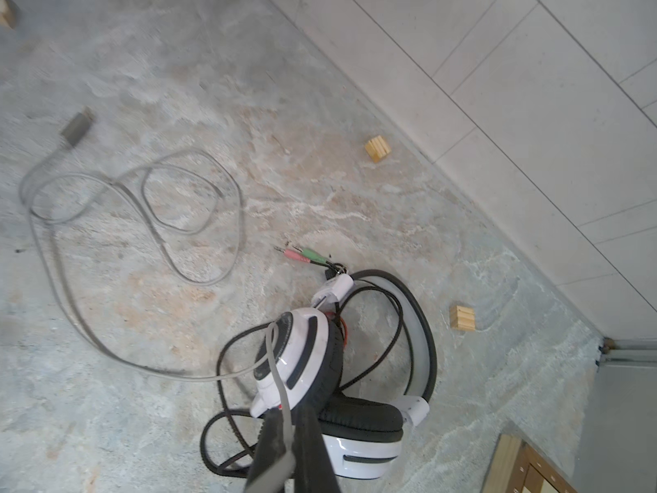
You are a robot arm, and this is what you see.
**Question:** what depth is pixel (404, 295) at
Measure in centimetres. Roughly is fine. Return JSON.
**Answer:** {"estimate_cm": 37}

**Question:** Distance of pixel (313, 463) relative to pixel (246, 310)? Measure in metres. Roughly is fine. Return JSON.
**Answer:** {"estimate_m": 0.26}

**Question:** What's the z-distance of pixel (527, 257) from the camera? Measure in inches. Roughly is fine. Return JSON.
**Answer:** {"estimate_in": 22}

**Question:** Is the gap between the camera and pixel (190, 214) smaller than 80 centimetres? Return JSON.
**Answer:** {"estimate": true}

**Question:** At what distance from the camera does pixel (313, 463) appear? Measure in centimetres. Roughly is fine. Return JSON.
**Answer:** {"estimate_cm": 6}

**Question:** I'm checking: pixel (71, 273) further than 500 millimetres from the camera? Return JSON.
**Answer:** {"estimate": false}

